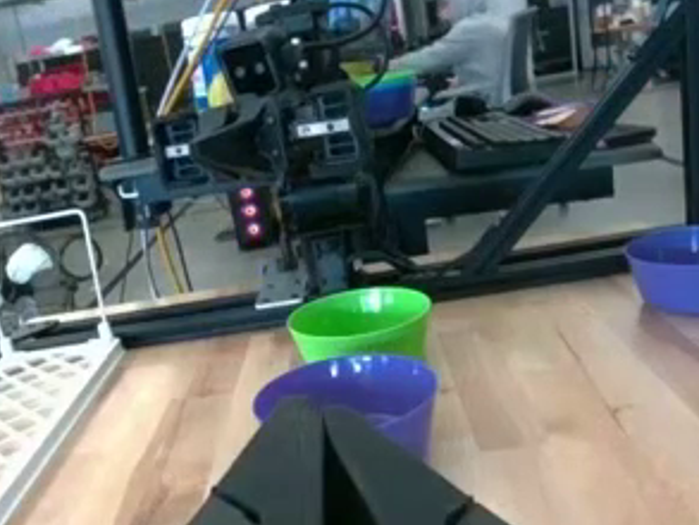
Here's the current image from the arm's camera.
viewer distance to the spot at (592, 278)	27.2 inches
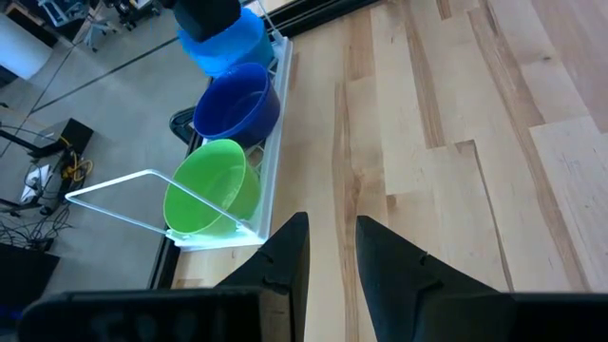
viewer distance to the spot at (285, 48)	19.0 inches
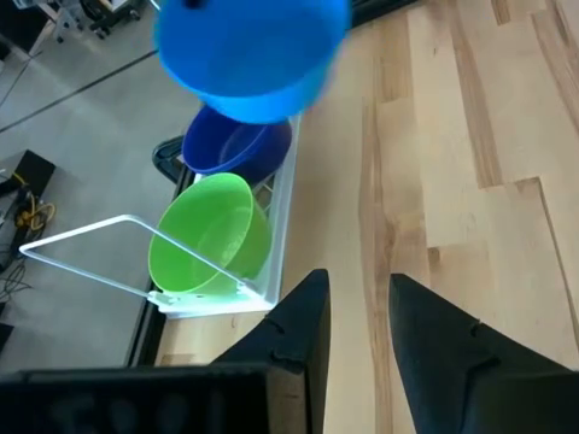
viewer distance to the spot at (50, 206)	110.3 inches
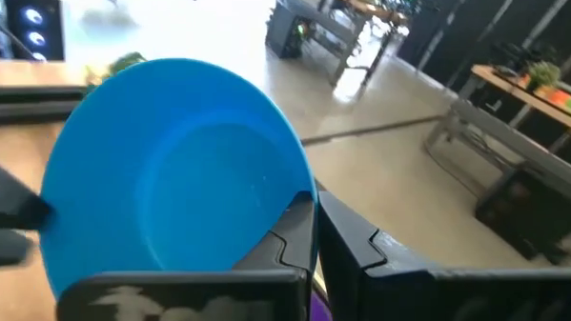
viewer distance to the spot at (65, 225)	5.2 inches
